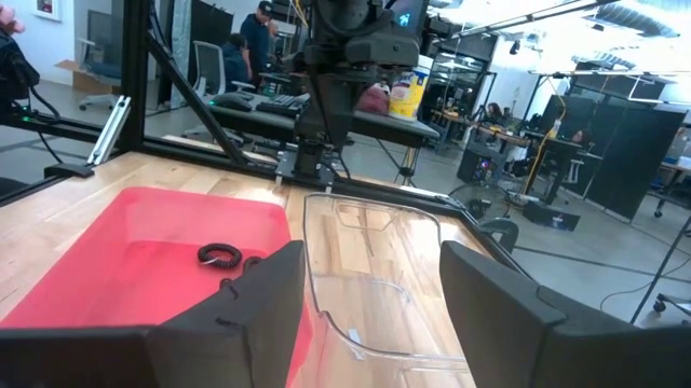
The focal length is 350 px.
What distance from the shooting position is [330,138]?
36.4 cm

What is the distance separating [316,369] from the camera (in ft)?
1.011

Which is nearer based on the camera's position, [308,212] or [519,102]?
[308,212]

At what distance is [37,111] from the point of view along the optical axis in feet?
2.379

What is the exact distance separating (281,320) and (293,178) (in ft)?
2.185

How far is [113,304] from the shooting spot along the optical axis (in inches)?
12.56

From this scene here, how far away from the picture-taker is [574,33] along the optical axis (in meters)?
4.549

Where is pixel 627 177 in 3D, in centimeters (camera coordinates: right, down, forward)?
(371.7, -25.6, 449.3)

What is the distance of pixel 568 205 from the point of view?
4757 millimetres

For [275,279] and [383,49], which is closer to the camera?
[275,279]

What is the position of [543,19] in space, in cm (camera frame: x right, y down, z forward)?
(267.1, -234.3, 457.6)

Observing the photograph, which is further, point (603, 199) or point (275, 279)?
point (603, 199)

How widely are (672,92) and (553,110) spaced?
1.408 meters

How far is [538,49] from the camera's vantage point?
15.427 feet

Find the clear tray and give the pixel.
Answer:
(371, 282)

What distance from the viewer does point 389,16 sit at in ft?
1.108

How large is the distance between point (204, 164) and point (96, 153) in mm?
189

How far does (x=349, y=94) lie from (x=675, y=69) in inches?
230.36
